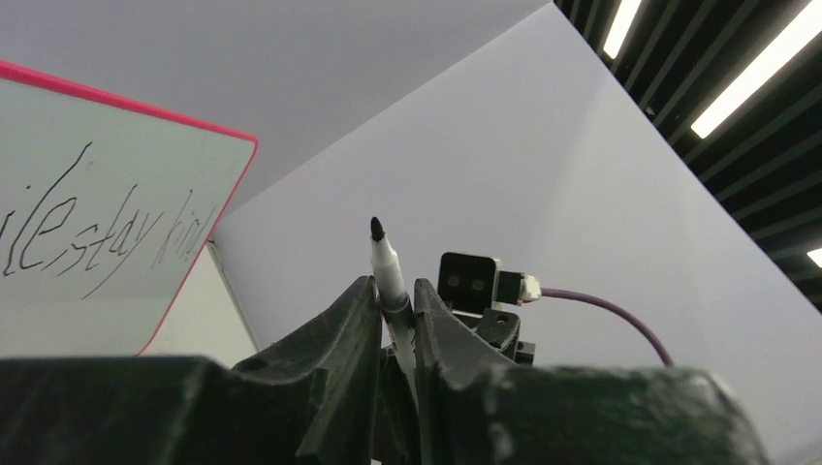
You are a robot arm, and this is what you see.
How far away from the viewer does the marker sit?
roughly 13.2 cm
